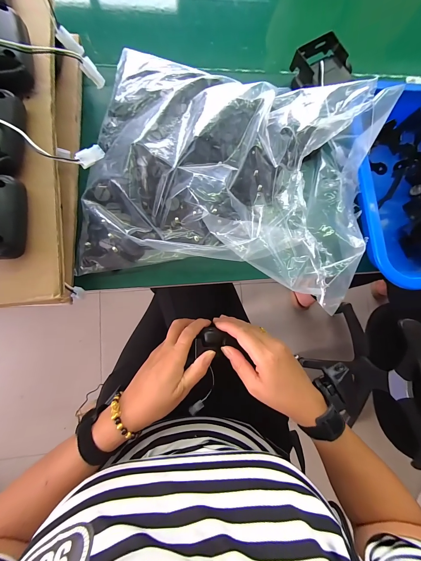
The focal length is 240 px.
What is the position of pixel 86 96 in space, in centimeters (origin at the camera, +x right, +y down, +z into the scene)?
(-15.9, -23.6, 30.8)

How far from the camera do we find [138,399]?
0.954 ft

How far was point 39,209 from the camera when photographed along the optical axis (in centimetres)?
22.6

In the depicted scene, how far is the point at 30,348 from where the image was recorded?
133.2 centimetres

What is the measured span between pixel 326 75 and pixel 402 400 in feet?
2.120

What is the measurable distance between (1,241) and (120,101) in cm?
21.5

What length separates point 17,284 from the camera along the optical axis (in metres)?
0.224

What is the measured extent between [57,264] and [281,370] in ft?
0.858

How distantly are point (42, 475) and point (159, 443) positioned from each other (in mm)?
137

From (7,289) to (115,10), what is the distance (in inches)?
15.67

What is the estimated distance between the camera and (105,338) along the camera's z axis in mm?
1015

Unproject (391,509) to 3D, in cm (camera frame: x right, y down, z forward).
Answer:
(21.7, 27.4, 28.7)

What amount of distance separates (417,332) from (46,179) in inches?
26.98

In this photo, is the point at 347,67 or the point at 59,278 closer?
the point at 59,278

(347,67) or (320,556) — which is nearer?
(320,556)

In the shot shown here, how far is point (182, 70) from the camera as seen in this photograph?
303mm

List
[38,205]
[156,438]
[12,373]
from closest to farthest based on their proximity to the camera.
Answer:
[38,205], [156,438], [12,373]

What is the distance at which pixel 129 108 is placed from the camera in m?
0.283

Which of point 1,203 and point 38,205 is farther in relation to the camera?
point 38,205

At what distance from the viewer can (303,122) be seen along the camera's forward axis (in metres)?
0.257

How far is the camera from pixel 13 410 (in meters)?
1.219

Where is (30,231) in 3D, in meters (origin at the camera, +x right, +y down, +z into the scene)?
(-0.167, -0.045, 0.222)

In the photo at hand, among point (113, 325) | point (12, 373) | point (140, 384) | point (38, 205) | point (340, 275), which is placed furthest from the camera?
point (12, 373)
